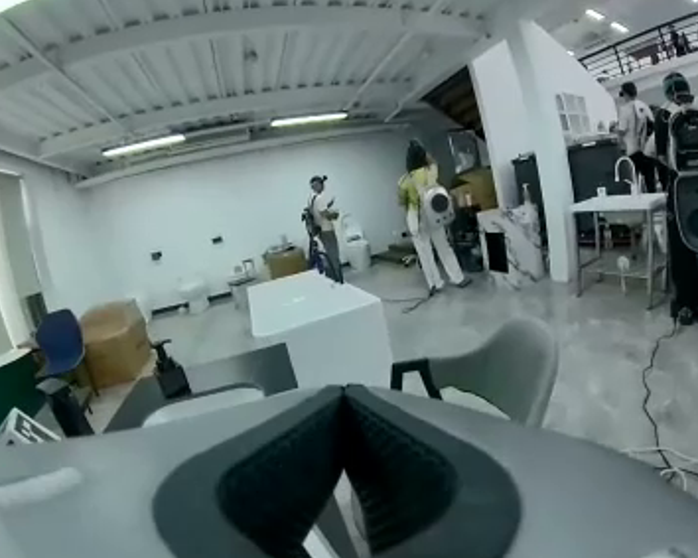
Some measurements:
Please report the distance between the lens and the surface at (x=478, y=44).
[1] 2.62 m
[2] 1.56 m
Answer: 1
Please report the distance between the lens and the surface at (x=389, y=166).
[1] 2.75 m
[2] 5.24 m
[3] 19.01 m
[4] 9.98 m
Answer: 2
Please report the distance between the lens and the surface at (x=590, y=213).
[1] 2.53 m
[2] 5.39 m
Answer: 1
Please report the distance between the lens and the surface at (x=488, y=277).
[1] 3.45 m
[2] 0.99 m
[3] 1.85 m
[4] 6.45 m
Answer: 1
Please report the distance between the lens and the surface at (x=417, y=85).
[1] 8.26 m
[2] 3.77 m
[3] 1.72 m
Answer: 2
